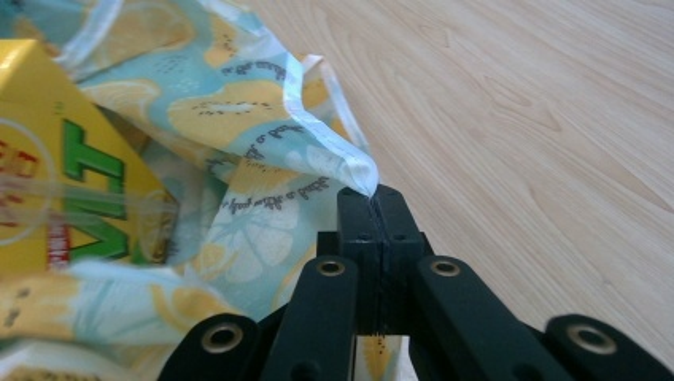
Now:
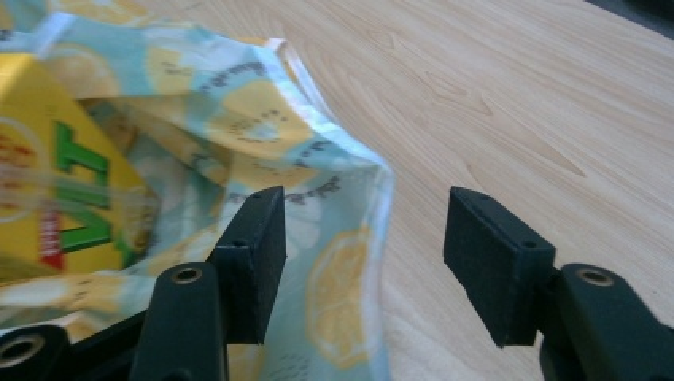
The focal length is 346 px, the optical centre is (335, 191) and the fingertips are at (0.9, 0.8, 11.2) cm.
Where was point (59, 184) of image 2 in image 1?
[69, 195]
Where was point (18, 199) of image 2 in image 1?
[21, 215]
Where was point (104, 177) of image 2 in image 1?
[119, 182]
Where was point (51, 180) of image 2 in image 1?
[60, 190]
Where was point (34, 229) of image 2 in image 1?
[41, 248]
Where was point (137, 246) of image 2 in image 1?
[155, 258]
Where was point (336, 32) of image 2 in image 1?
[384, 25]
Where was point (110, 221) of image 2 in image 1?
[126, 232]
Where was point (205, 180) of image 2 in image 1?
[223, 185]
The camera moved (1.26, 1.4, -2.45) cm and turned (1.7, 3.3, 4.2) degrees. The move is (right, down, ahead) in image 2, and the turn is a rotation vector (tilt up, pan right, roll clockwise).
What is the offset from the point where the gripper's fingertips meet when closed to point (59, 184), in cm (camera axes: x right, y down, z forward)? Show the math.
Same point in image 1: (69, 195)
Lens distortion: small
Without the rotation = (69, 195) rotated by (-1.7, -3.3, -4.2) degrees = (37, 227)
Disparity in y = 227 - 184 = 43 px
Pixels from centre = 227 - 191 = 36 px
Depth = (focal length * move down - pixels from centre * move ahead) / disparity = (346 * 1.4 - 36 * (-2.45)) / 43 = (484.4 - (-88.2)) / 43 = 572.6 / 43 = 13.3 cm
Right of the camera = (x - centre x) * depth / focal length = (59 - 335) * 13.3 / 346 = -10.6 cm
Down from the camera = (y - centre y) * depth / focal length = (184 - 191) * 13.3 / 346 = -0.3 cm
Offset = (right, down, depth) - fingertips = (-10.6, -0.3, 13.3) - (0.9, 0.8, 11.2) = (-11.5, -1.1, 2.1) cm
If I closed now, would that point be between the fingertips? no
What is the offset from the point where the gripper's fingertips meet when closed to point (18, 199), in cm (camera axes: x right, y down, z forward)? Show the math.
Same point in image 1: (21, 215)
Lens distortion: small
Without the rotation = (21, 215) rotated by (-1.7, -3.3, -4.2) degrees = (-15, 252)
Disparity in y = 252 - 199 = 53 px
Pixels from centre = 252 - 191 = 61 px
Depth = (focal length * move down - pixels from centre * move ahead) / disparity = (346 * 1.4 - 61 * (-2.45)) / 53 = (484.4 - (-149.45)) / 53 = 633.85 / 53 = 12.0 cm
Right of the camera = (x - centre x) * depth / focal length = (18 - 335) * 12.0 / 346 = -11.0 cm
Down from the camera = (y - centre y) * depth / focal length = (199 - 191) * 12.0 / 346 = 0.3 cm
Offset = (right, down, depth) - fingertips = (-11.0, 0.3, 12.0) - (0.9, 0.8, 11.2) = (-11.9, -0.5, 0.8) cm
If I closed now, would that point be between the fingertips? no
